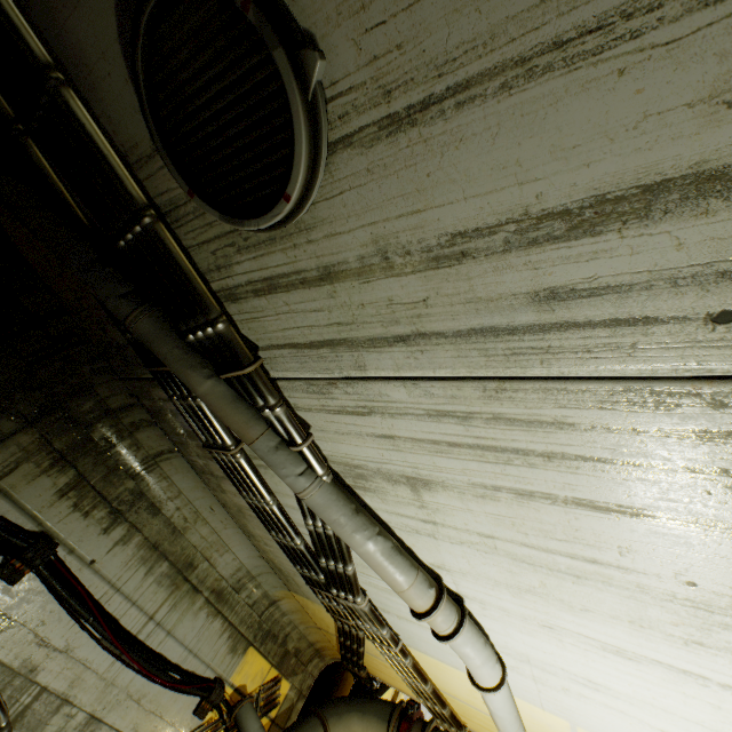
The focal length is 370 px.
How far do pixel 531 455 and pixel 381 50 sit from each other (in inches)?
63.5

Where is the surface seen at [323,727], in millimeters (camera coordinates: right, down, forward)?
(-624, 5270, 5328)

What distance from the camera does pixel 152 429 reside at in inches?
152

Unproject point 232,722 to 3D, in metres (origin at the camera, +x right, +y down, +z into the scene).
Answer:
(-1.75, 4.67, 4.80)

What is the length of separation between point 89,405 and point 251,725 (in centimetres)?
438

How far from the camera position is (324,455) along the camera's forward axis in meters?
2.54

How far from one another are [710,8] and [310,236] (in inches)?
48.8

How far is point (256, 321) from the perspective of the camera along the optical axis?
2037 mm

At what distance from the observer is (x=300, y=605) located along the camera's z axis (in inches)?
213

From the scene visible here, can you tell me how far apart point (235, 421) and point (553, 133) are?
2095 mm

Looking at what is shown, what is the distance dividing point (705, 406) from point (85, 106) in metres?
2.81

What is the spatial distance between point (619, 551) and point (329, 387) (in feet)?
5.39

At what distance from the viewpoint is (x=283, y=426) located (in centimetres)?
226

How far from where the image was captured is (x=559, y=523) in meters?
1.83

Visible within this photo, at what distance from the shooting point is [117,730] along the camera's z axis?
3783mm

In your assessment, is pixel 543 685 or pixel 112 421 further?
pixel 112 421

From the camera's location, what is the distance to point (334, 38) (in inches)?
42.8

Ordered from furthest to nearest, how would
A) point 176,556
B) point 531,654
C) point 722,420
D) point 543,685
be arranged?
point 176,556 → point 543,685 → point 531,654 → point 722,420

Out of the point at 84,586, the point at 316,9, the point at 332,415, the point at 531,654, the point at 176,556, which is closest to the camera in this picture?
the point at 316,9

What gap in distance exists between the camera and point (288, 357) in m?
2.09

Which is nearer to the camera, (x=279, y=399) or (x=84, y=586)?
(x=279, y=399)

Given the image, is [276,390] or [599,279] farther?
[276,390]

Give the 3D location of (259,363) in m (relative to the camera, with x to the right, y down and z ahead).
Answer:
(-0.62, -0.02, 2.12)
